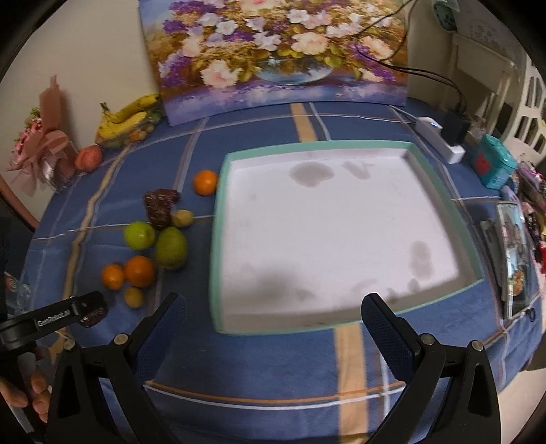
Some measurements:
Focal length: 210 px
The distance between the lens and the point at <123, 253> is 25 cm.
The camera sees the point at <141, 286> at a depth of 20 cm.
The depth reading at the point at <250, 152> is 27 cm.
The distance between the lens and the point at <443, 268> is 18 cm.
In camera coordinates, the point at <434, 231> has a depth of 21 cm.
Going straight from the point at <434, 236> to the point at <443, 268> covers 4 cm.
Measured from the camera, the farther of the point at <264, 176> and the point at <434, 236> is the point at <264, 176>.
